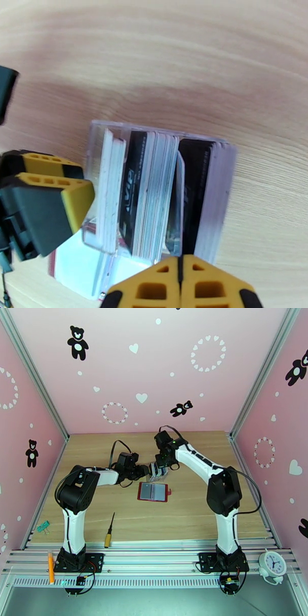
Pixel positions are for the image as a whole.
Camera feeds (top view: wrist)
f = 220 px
Operator: I want to know the distance between the gripper fingertips and the credit cards near [156, 193].
Robot: 52mm.
